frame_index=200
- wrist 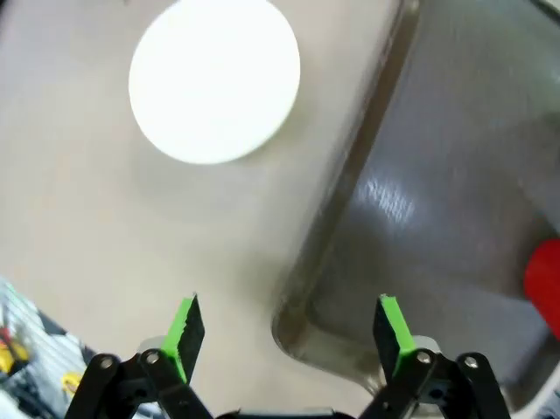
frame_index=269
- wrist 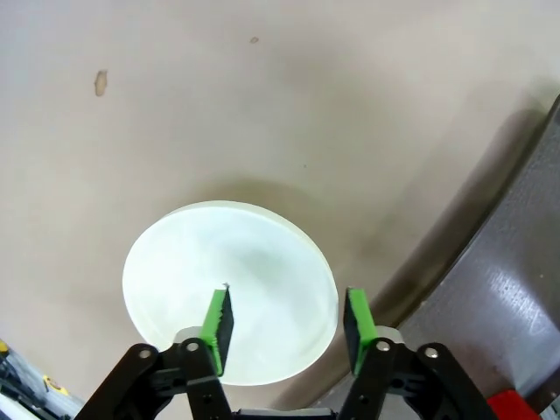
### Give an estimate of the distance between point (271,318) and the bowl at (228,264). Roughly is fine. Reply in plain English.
That's roughly 41 mm.

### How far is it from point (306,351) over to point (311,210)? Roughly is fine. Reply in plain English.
84 mm or so.

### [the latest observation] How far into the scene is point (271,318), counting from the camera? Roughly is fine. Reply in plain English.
Around 178 mm.

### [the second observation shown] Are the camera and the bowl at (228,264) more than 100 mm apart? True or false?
true

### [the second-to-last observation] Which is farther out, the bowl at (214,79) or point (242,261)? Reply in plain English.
Point (242,261), it's more distant.

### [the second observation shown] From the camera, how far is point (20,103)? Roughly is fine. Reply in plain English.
175 mm, roughly.

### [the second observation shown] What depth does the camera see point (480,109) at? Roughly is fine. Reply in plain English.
Depth: 159 mm.

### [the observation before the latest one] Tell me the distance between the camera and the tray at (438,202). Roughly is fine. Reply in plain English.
Estimated at 219 mm.

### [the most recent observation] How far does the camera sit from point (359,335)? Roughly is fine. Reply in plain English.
The camera is 108 mm from point (359,335).

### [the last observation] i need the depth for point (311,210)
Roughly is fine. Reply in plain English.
Point (311,210) sits about 189 mm away.

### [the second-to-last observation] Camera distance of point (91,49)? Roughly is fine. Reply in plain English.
242 mm.

